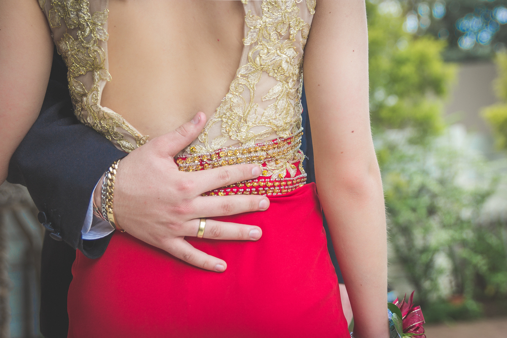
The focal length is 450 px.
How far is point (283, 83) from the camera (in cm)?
52.4
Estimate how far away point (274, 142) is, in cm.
53.5
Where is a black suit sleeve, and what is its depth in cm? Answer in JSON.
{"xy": [63, 164], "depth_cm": 50.4}
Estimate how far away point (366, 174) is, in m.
0.54
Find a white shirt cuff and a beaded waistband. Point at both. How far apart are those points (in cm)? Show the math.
White shirt cuff: pixel (95, 223), depth ≈ 54.9 cm
Beaded waistband: pixel (259, 154), depth ≈ 52.9 cm
Difference across the image ≈ 21.9 cm
Depth difference = 54.9 - 52.9 = 2.0 cm
Straight-line distance = √(difference across the image² + depth difference²) = √(21.9² + 2.0²) = 22.0 cm
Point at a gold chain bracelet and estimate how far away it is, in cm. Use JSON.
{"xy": [111, 194], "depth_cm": 50.6}
